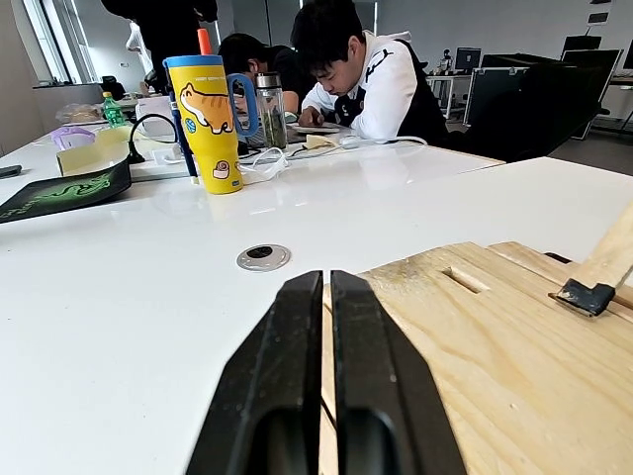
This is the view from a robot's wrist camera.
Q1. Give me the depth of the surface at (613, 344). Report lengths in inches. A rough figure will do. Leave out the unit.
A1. 7

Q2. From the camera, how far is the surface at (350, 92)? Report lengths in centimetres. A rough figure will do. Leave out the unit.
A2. 105

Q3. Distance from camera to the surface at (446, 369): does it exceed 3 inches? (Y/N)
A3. Y

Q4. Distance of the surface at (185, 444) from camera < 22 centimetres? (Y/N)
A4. Y

